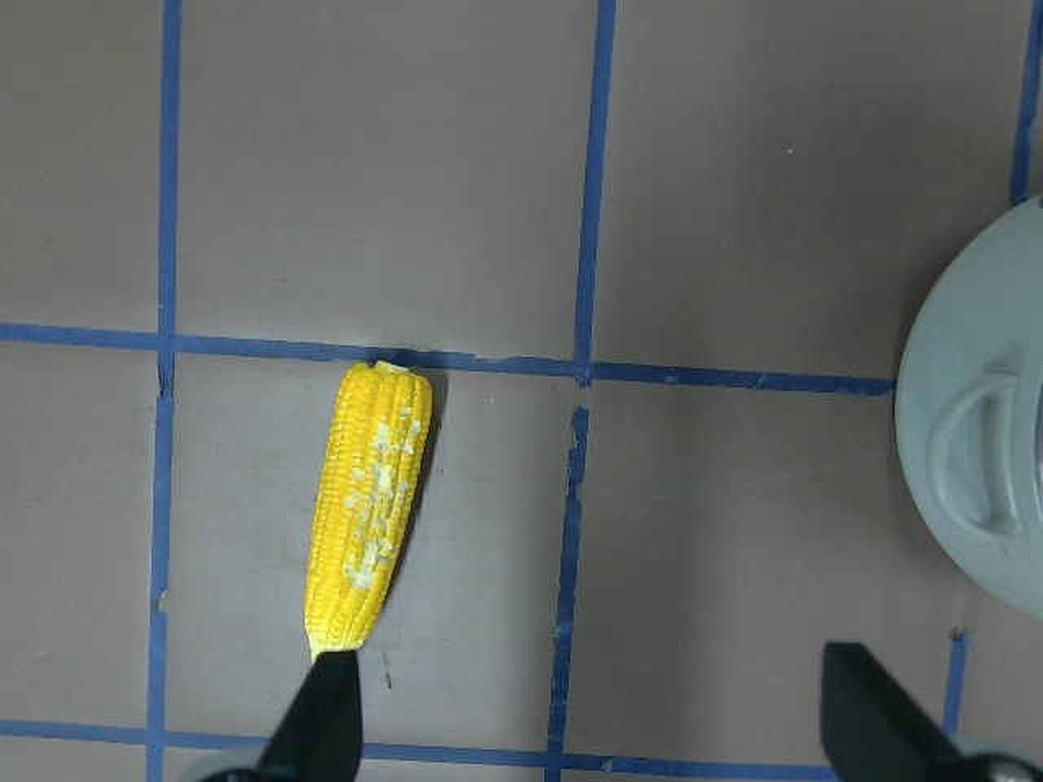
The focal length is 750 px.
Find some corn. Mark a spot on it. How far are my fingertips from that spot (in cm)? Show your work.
Where the fingertips would meet: pixel (584, 664), depth ≈ 16.0 cm
Corn: pixel (382, 414), depth ≈ 39.2 cm
Ahead = object depth - fingertip depth = 39.2 - 16.0 = 23.2 cm
Right of the fingertips ≈ -8.8 cm
Down from the fingertips ≈ -4.6 cm
Straight-line distance = √(ahead² + right² + down²) = √(23.2² + (-8.8)² + (-4.6)²) = 25.2 cm
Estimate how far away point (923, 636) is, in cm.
45.2
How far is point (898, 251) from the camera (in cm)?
43.1
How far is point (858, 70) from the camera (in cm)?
42.1
